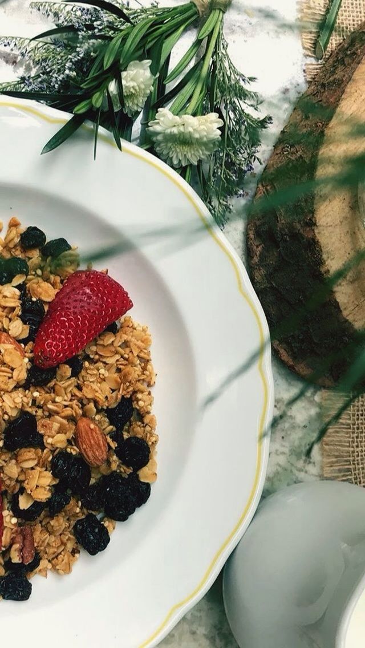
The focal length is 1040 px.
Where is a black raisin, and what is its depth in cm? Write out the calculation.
Location: (118, 498)
Endpoints: (113, 472), (123, 521)
Size in pixels = sqrt((123 - 113)^2 + (521 - 472)^2) = 50 px
Real size ≈ 2.0 cm
Depth = focal length * real size / size in pixels = 1040 * 2.0 / 50 = 41.6 cm
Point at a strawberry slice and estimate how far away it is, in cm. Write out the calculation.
Location: (79, 315)
Endpoints: (35, 363), (113, 279)
Size in pixels = sqrt((113 - 35)^2 + (363 - 279)^2) = 115 px
Real size ≈ 4.4 cm
Depth = focal length * real size / size in pixels = 1040 * 4.4 / 115 = 39.8 cm
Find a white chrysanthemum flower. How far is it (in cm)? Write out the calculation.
Location: (185, 137)
Endpoints: (151, 137), (219, 137)
Size in pixels = 219 - 151 = 68 px
Real size ≈ 2.6 cm
Depth = focal length * real size / size in pixels = 1040 * 2.6 / 68 = 39.8 cm
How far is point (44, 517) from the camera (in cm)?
41.0
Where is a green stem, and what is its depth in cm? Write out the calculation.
Location: (205, 65)
Endpoints: (190, 113), (221, 11)
Size in pixels = sqrt((221 - 190)^2 + (113 - 11)^2) = 107 px
Real size ≈ 4.2 cm
Depth = focal length * real size / size in pixels = 1040 * 4.2 / 107 = 40.8 cm
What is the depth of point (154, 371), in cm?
42.5
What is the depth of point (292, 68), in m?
0.441
